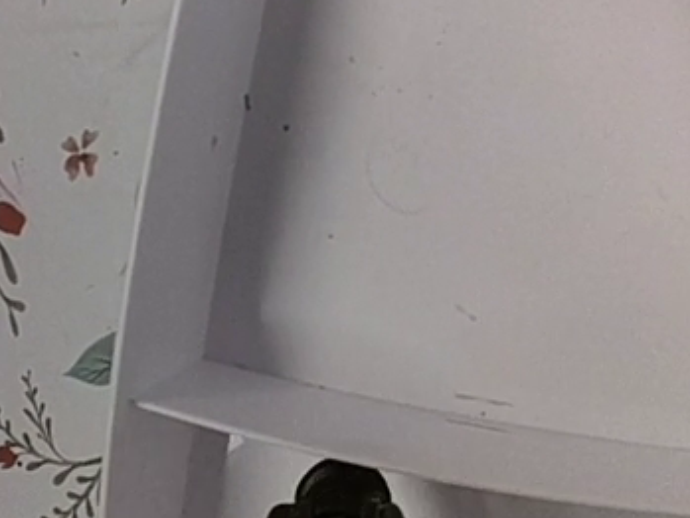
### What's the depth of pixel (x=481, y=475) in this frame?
10.9 centimeters.

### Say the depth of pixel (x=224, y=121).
12.7 centimeters.

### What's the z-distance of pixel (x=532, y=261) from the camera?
12.8 centimeters.

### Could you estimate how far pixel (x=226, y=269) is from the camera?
13.8 centimeters.

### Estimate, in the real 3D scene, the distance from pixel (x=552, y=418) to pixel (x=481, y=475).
2.8 centimeters.

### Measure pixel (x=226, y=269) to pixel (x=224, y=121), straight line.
3.1 centimeters.

